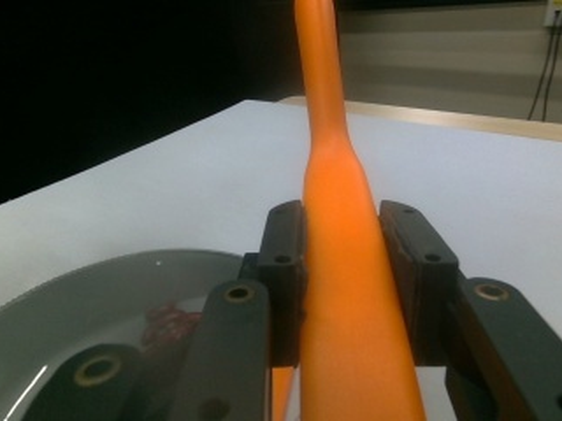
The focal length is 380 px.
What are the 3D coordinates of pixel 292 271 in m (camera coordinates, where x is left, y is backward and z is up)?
(-0.002, -0.077, -0.012)

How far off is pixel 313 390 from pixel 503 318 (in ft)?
0.11

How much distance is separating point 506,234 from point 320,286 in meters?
0.20

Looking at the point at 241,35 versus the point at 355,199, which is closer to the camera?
the point at 355,199

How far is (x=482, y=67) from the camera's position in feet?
4.16

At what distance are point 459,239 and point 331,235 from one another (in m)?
0.18

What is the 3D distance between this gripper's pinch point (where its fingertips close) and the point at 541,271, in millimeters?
161

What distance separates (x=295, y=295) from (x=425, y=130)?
0.36 metres

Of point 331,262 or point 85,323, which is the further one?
point 85,323

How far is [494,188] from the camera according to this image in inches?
10.97

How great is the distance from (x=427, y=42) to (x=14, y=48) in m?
1.22

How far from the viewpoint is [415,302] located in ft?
0.25

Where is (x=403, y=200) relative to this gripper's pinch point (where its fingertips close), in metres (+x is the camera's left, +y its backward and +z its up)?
(-0.077, -0.174, 0.016)

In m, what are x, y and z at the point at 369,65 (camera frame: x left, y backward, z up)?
(-0.360, -1.512, 0.584)

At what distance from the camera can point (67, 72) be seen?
0.79m

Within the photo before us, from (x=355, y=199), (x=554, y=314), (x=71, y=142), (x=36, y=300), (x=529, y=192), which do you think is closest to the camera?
(x=355, y=199)

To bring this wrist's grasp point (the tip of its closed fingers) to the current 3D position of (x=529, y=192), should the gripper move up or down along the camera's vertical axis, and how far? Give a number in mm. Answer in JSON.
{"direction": "up", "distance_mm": 22}

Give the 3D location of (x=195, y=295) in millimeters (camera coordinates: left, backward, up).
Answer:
(50, -229, -51)

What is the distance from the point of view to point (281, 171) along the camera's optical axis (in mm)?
362

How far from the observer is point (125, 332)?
21.7 centimetres

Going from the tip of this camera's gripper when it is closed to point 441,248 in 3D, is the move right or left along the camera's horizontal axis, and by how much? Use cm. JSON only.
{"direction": "right", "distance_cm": 1.8}

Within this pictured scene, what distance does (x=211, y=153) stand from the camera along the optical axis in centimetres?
42.6

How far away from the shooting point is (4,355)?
195 millimetres

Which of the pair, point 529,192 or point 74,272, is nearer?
point 74,272

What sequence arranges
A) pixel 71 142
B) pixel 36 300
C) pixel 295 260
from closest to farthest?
pixel 295 260 < pixel 36 300 < pixel 71 142

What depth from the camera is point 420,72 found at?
1.41m

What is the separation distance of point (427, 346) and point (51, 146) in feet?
2.91
